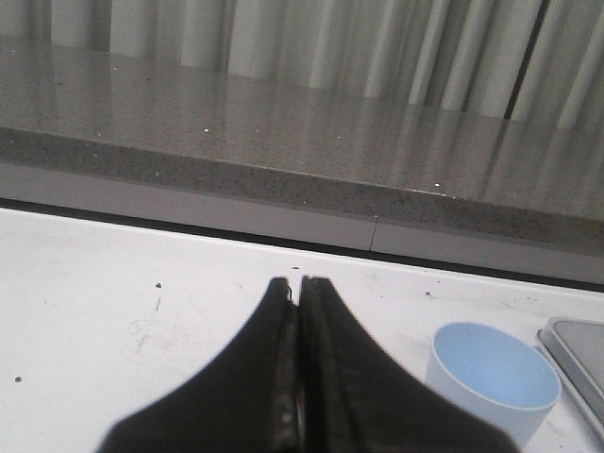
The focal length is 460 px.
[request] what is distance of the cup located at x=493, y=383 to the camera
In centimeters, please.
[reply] The camera is 31.4 centimeters from the cup located at x=493, y=383.
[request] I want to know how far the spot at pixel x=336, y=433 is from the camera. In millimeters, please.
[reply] It's 65 millimeters away.
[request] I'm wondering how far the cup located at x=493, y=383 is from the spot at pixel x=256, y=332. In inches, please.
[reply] ~11.0 inches
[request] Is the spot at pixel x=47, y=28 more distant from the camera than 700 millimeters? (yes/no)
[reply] yes
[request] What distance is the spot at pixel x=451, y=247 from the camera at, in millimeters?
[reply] About 561 millimeters from the camera.
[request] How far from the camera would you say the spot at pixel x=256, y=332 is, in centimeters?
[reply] Depth: 9.1 centimeters.
